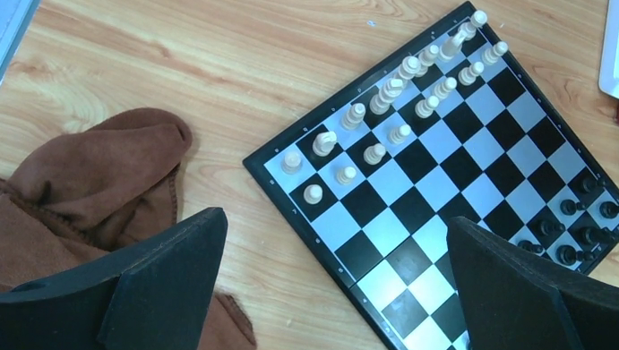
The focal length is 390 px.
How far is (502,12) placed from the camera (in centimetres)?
40.1

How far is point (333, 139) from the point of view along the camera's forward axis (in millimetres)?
309

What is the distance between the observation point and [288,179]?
1.097 ft

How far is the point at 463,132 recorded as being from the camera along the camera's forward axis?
0.357 metres

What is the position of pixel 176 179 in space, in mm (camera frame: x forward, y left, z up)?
(341, 113, -4)

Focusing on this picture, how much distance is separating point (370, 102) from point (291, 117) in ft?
0.242

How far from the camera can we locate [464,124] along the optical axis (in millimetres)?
358

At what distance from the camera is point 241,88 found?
359 mm

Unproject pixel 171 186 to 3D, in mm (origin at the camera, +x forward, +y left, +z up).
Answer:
(323, 112, -9)

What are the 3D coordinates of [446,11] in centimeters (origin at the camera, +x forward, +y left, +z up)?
(39.4, -14.4, 17.2)

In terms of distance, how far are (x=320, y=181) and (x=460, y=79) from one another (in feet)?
0.556

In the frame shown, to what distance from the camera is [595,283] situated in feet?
0.256

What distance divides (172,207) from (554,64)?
0.411 m

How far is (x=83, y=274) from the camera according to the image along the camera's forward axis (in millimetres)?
87

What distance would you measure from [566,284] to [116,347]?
3.71 inches

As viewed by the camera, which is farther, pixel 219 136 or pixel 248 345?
pixel 219 136

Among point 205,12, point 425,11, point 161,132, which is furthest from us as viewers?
point 425,11

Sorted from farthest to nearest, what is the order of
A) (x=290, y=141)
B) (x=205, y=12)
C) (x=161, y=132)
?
1. (x=205, y=12)
2. (x=290, y=141)
3. (x=161, y=132)

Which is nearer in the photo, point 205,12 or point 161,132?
point 161,132

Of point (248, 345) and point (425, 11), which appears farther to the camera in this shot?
point (425, 11)

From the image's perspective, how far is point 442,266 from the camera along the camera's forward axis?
0.336 m

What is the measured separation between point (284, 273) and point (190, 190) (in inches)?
4.27

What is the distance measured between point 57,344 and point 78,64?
0.347 m
